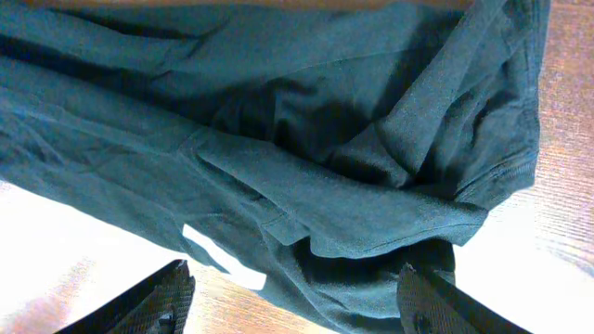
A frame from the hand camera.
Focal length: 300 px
tool tip to the cloth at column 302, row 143, distance please
I need it in metres.
About 0.113 meters
